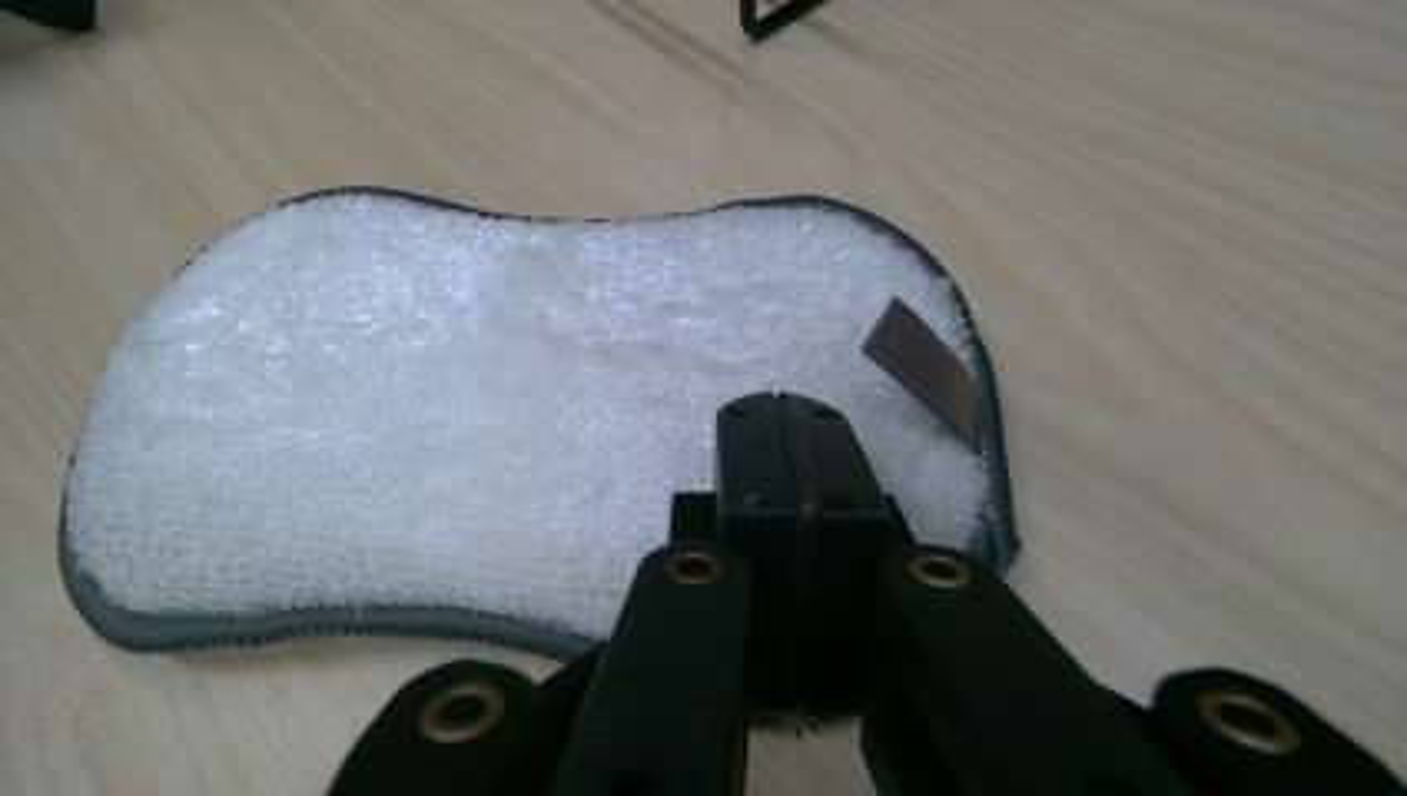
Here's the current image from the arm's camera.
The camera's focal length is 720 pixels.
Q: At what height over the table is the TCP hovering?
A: 2 centimetres.
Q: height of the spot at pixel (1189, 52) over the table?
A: 0 centimetres.
